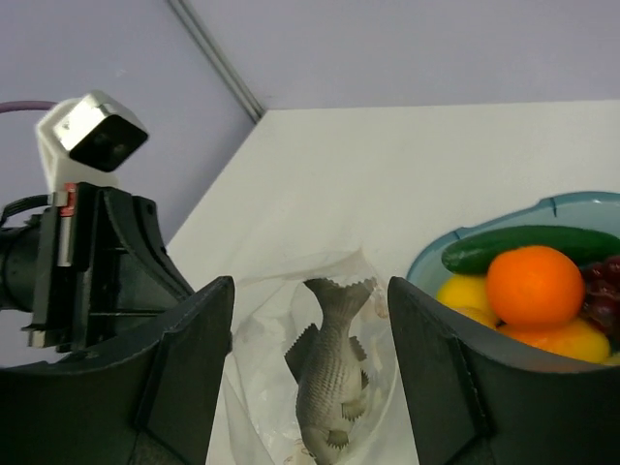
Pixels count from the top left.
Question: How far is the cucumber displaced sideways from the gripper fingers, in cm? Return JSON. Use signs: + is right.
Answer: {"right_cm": 15.9}

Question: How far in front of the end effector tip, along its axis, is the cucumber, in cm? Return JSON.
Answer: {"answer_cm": 14.7}

